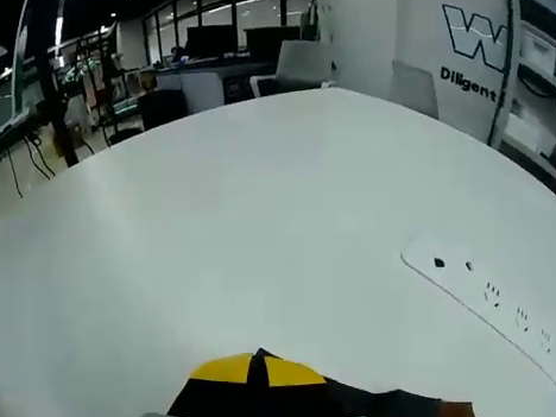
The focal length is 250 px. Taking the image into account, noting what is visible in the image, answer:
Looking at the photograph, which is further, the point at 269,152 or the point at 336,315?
the point at 269,152

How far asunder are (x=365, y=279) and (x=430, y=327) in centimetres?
5.8

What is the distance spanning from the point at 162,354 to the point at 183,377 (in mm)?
19

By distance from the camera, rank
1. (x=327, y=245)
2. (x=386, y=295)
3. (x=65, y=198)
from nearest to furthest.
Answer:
(x=386, y=295) → (x=327, y=245) → (x=65, y=198)

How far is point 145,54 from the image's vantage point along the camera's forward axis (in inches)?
180.80

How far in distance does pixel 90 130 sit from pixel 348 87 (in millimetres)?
3873

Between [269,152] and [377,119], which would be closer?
[269,152]

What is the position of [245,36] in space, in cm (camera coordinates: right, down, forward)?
(-40.4, -264.9, 314.2)

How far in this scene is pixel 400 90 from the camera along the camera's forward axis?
1330 mm

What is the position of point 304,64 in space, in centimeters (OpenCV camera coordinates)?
(23.8, -115.8, 177.2)

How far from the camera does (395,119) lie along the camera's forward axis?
506mm

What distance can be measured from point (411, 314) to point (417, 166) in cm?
23.9

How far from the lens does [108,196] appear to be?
0.779ft

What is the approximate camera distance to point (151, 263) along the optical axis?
16.4cm

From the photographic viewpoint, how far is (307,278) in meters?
0.159

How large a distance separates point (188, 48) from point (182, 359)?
104.05 inches

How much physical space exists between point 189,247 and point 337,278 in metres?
0.110

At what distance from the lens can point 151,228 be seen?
19.5 cm

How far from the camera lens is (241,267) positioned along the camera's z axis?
0.164 metres

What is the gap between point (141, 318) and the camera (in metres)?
0.127

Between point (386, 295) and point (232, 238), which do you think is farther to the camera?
point (232, 238)

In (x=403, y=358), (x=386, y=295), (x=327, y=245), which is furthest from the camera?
(x=327, y=245)

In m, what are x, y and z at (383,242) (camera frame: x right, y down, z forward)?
(0.085, 0.025, 0.188)
